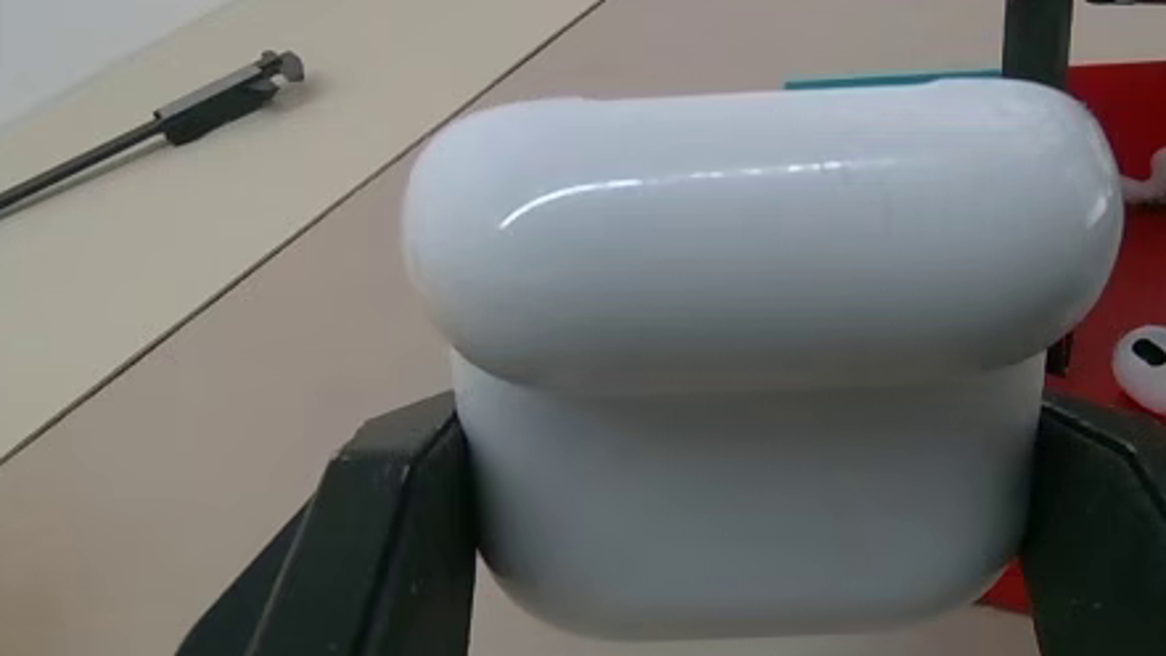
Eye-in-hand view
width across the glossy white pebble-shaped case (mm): 46
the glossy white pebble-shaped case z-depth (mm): 71
